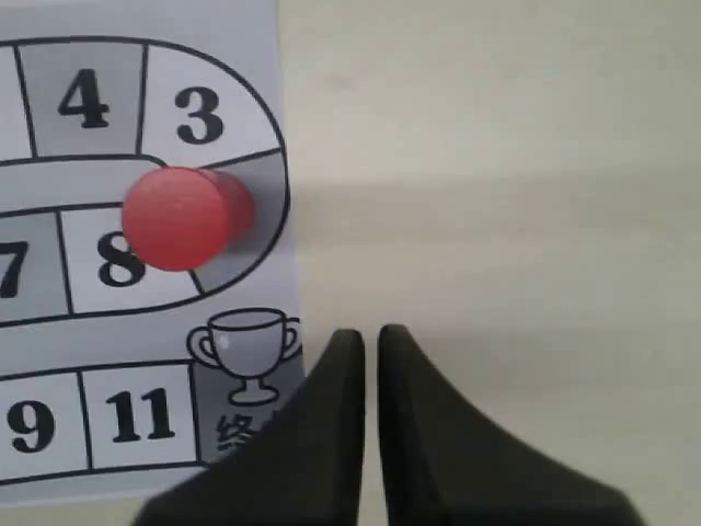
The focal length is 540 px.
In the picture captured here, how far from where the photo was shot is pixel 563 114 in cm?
23.0

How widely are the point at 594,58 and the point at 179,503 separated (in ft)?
0.77

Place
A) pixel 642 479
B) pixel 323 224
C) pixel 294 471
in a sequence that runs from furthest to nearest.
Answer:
pixel 642 479, pixel 323 224, pixel 294 471

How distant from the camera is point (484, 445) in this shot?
69 mm

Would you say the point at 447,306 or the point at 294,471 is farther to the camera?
the point at 447,306

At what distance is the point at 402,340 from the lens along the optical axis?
0.11 m

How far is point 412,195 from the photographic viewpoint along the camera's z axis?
0.23m

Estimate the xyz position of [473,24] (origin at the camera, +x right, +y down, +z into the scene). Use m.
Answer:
(0.051, -0.089, 0.224)

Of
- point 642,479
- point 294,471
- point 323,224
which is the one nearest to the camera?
point 294,471

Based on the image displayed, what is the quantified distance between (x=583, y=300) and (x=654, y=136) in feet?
0.25

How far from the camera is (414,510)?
62mm

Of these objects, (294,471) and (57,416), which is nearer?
(294,471)

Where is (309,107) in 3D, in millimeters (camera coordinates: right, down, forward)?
(-17, -55, 223)

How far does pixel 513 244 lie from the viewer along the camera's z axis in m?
0.23

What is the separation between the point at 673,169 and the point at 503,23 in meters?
0.10

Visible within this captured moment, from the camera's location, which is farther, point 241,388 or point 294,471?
point 241,388

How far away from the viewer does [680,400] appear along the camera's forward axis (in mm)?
247

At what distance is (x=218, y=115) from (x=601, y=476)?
0.23m

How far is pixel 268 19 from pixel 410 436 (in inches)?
7.44

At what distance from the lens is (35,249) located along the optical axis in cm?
22.4

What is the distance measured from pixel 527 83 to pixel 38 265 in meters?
0.22

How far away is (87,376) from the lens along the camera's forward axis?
23.1 centimetres

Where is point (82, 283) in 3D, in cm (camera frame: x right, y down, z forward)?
(-11.1, 1.7, 22.6)
